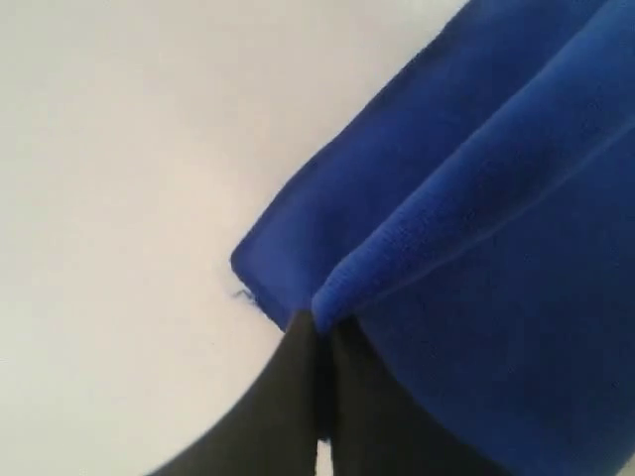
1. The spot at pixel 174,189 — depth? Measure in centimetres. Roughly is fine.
27 cm
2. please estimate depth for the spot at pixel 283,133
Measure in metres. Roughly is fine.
0.26 m
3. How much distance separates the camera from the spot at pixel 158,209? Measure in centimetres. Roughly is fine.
27 cm
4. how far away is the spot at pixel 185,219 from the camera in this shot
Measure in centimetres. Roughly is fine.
26 cm
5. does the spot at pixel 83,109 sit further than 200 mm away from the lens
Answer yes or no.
yes
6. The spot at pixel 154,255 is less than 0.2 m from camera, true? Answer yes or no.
no
